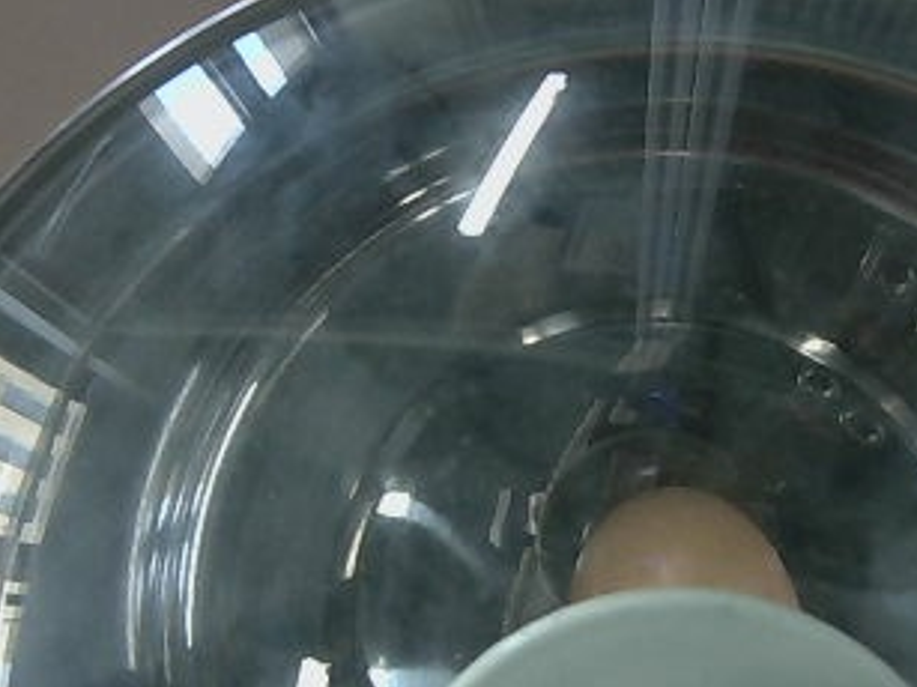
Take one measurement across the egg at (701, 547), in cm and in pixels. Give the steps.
True span ≈ 3.7 cm
Edges: (585, 543), (776, 550)
Span in pixels = √((776 − 585)² + (550 − 543)²) = 191 px
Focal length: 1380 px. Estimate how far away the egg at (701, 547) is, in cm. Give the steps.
Depth = focal length × true span ÷ span in pixels = 1380 × 3.7 ÷ 191 = 26.7 cm
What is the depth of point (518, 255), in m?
0.258
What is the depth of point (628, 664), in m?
0.159
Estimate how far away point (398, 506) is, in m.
0.275
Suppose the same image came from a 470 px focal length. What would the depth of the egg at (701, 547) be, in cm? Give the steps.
Depth = focal length × true span ÷ span in pixels = 470 × 3.7 ÷ 191 = 9.1 cm
